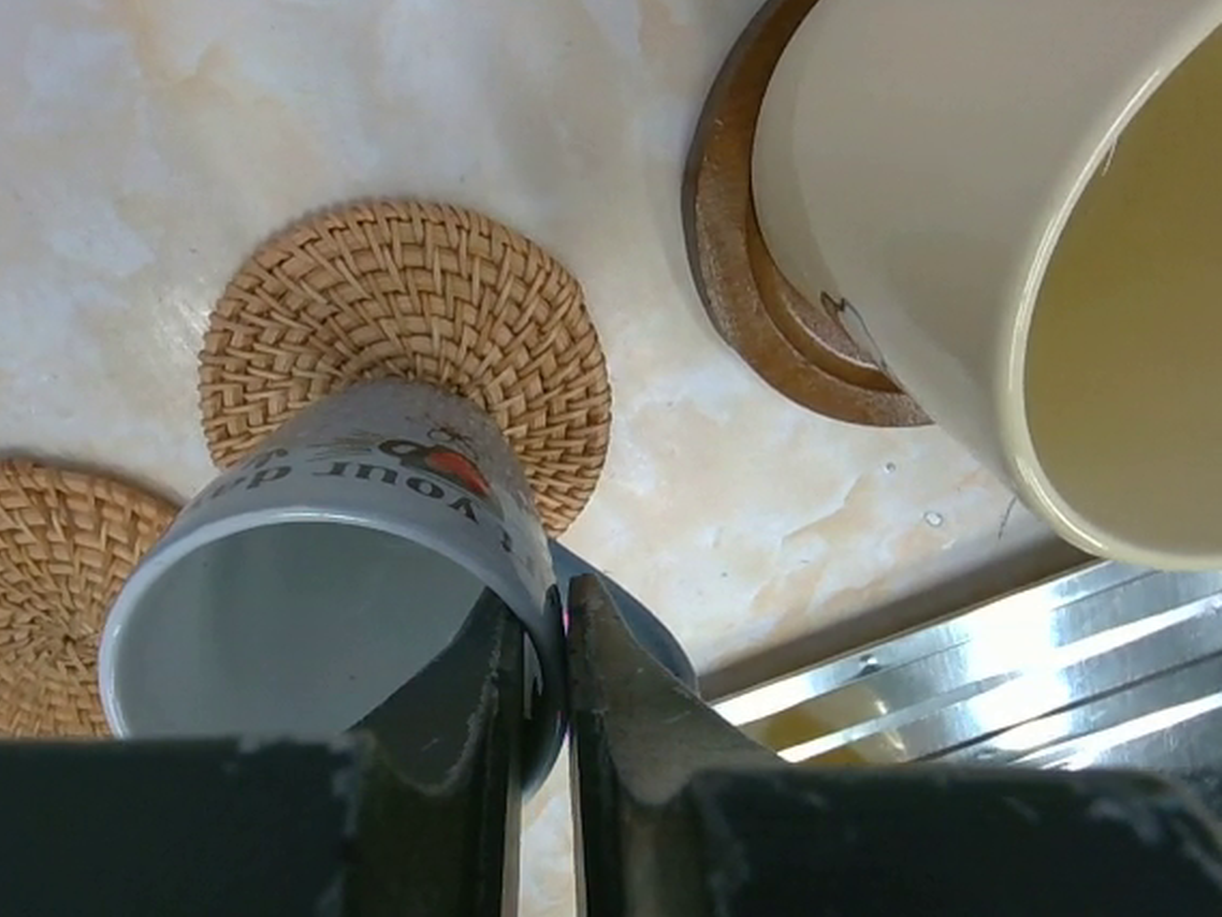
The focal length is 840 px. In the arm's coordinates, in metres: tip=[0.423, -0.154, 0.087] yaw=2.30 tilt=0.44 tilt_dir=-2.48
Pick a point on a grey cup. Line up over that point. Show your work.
Grey cup: pixel (310, 617)
Going straight down, the gripper lands at: (545, 456)
Offset right in the picture ≈ -0.046 m
Offset up in the picture ≈ -0.008 m
Picture right, in the arm's axes = (cos(yaw), sin(yaw)) = (cos(2.30), sin(2.30)) = (-0.666, 0.746)
Picture up, in the arm's axes = (-sin(yaw), cos(yaw)) = (-0.746, -0.666)
Move = offset right × picture right + offset up × picture up = -0.046 × (-0.666, 0.746) + (-0.008) × (-0.746, -0.666) = (0.037, -0.029) m
Target = tip + move = (0.423, -0.154) + (0.037, -0.029) = (0.460, -0.183) m
Distance to move = √(0.037² + (-0.029)²) = 0.047 m
Lined up to begin with (within 0.02 m)? 0.047 ≥ 0.02, so no
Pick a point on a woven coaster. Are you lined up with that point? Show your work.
Woven coaster: pixel (411, 316)
Going straight down, the gripper lands at: (545, 456)
Offset right in the picture ≈ -0.030 m
Offset up in the picture ≈ 0.037 m
Picture right, in the arm's axes = (cos(yaw), sin(yaw)) = (cos(2.30), sin(2.30)) = (-0.666, 0.746)
Picture up, in the arm's axes = (-sin(yaw), cos(yaw)) = (-0.746, -0.666)
Move = offset right × picture right + offset up × picture up = -0.030 × (-0.666, 0.746) + 0.037 × (-0.746, -0.666) = (-0.008, -0.047) m
Target = tip + move = (0.423, -0.154) + (-0.008, -0.047) = (0.415, -0.201) m
Distance to move = √((-0.008)² + (-0.047)²) = 0.048 m
Lined up (within 0.02 m)? 0.048 ≥ 0.02, so no
